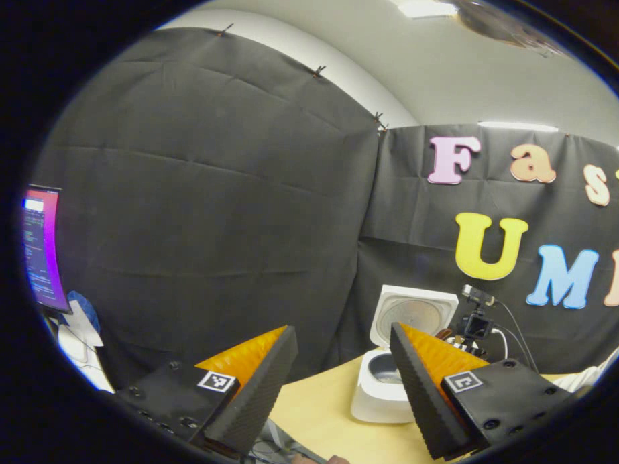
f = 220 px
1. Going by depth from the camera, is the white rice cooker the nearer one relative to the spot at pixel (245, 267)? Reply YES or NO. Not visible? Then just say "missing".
YES
